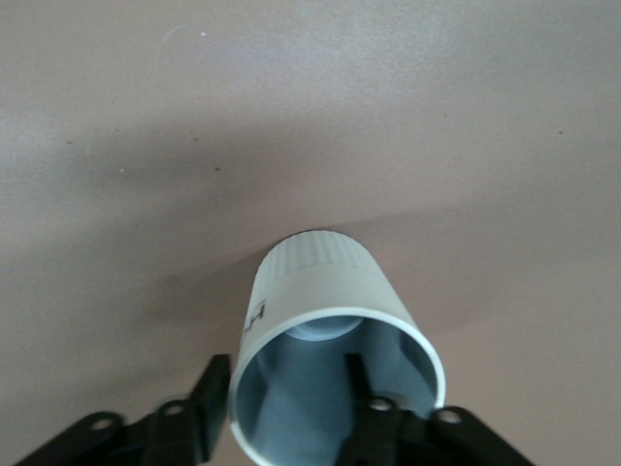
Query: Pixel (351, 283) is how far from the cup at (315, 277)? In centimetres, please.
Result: Looks like 1.5cm.
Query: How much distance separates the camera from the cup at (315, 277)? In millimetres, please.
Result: The camera is 155mm from the cup at (315, 277).
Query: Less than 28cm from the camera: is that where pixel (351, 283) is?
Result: yes
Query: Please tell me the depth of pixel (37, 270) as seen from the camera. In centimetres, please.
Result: Roughly 21.5cm from the viewpoint.
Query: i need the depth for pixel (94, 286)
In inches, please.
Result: Pixel (94, 286) sits about 8.7in away.
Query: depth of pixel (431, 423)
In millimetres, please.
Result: Looks like 105mm.
